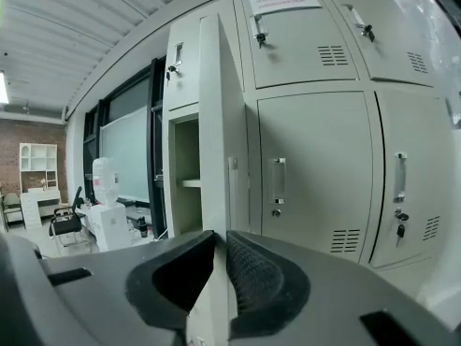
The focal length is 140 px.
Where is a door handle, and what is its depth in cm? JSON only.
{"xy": [278, 164], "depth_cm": 31.2}
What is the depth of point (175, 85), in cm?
43.5
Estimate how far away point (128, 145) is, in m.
1.839
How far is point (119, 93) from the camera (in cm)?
206.7
